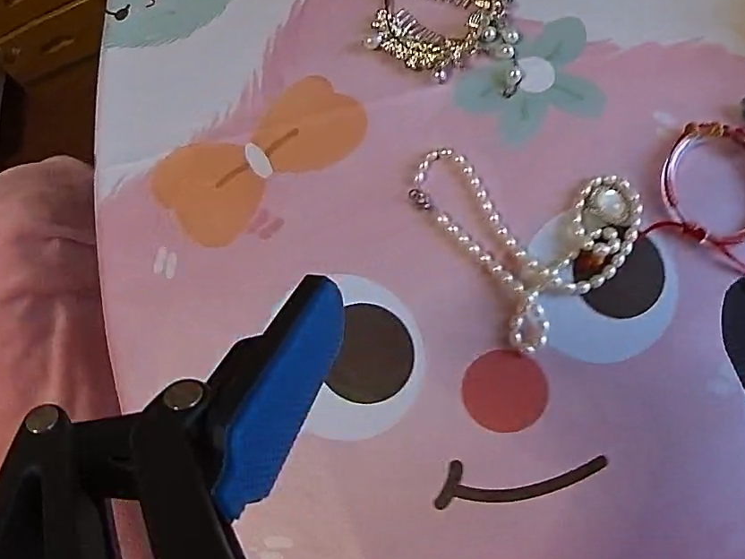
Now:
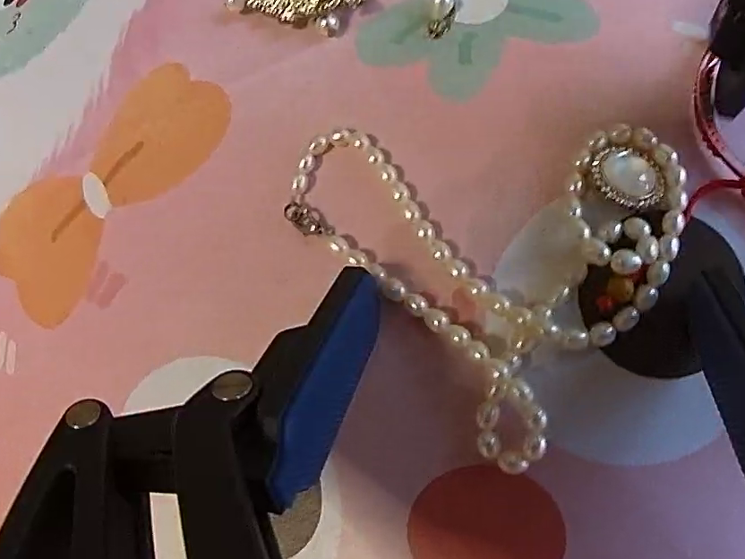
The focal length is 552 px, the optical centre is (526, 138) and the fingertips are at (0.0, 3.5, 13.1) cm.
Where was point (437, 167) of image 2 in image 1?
[501, 181]
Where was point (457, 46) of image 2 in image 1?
[519, 105]
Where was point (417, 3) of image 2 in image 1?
[497, 70]
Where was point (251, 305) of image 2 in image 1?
[381, 247]
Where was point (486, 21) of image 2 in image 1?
[539, 91]
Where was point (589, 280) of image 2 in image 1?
[579, 257]
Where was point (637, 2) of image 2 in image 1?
[634, 94]
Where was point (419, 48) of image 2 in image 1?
[496, 103]
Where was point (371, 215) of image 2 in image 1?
[460, 203]
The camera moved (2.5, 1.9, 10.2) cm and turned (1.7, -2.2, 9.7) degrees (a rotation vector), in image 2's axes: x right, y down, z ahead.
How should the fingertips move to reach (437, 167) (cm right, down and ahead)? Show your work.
Same point in image 1: (501, 181)
Lens distortion: small
Corrected for the turn = (501, 181) rotated by (-1.7, 2.2, -9.7) degrees = (531, 199)
Shift in x = 531 - 437 = 94 px
Pixels from centre = 531 - 526 = 5 px
Depth = (focal length × move right - pixels from centre × move ahead) / shift = (552 × 2.5 - 5 × 10.2) / 94 = (1380 - 51) / 94 = 1329 / 94 = 14.1 cm
Right of the camera = (x - centre x) × depth / focal length = (437 - 526) × 14.1 / 552 = -2.3 cm
Down from the camera = (y - centre y) × depth / focal length = (167 - 138) × 14.1 / 552 = 0.7 cm
Offset = (right, down, depth) - fingertips = (-2.3, 0.7, 14.1) - (0.0, 3.5, 13.1) = (-2.3, -2.8, 1.0) cm
Is that point where the fingertips would close? no
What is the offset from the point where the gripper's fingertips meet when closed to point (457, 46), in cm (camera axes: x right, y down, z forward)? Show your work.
Same point in image 1: (519, 105)
Lens distortion: small
Corrected for the turn = (519, 105) rotated by (-1.7, 2.2, -9.7) degrees = (536, 121)
Shift in x = 536 - 457 = 79 px
Pixels from centre = 536 - 526 = 10 px
Depth = (focal length × move right - pixels from centre × move ahead) / shift = (552 × 2.5 - 10 × 10.2) / 79 = (1380 - 102) / 79 = 1278 / 79 = 16.2 cm
Right of the camera = (x - centre x) × depth / focal length = (457 - 526) × 16.2 / 552 = -2.0 cm
Down from the camera = (y - centre y) × depth / focal length = (46 - 138) × 16.2 / 552 = -2.7 cm
Offset = (right, down, depth) - fingertips = (-2.0, -2.7, 16.2) - (0.0, 3.5, 13.1) = (-2.0, -6.2, 3.1) cm
Is that point where the fingertips would close? no
